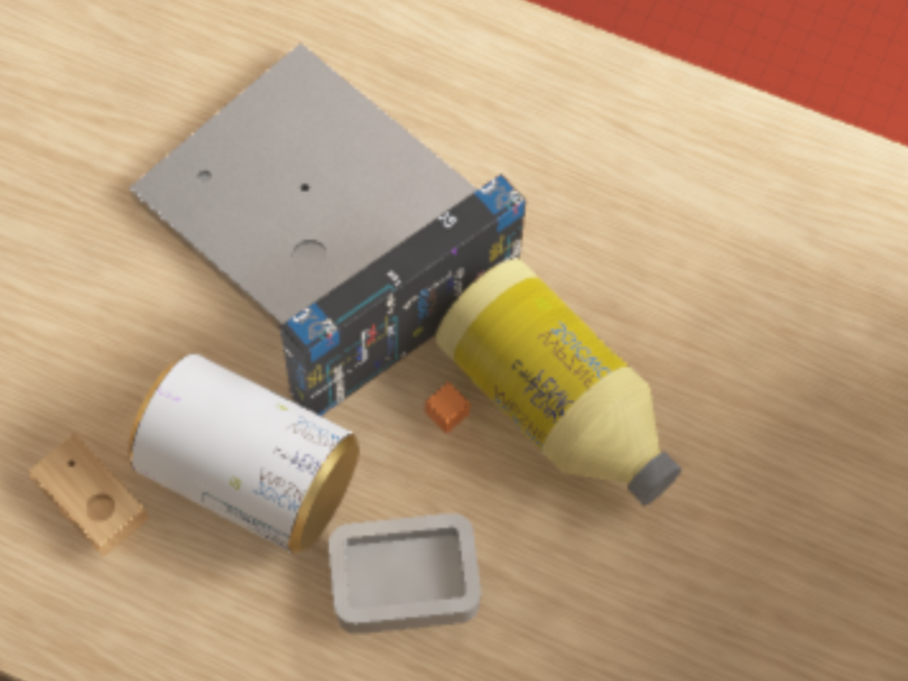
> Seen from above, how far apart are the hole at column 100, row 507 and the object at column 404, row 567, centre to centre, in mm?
175
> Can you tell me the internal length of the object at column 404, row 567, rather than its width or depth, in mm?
65
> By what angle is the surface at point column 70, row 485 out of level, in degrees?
1
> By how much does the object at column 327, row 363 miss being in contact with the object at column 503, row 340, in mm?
11
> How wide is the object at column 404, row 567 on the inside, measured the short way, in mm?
41
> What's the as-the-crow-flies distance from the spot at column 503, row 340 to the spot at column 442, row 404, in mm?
60
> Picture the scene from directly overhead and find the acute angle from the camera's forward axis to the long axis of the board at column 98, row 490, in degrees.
46
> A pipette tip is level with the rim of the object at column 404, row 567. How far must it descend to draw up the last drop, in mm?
14
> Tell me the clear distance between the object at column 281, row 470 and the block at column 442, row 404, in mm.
52
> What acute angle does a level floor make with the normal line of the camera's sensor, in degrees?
64
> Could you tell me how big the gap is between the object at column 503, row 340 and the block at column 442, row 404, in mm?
10
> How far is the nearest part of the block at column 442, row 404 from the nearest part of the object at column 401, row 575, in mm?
57
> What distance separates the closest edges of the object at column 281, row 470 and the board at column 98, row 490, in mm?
12
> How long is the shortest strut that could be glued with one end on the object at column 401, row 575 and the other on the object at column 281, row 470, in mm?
8
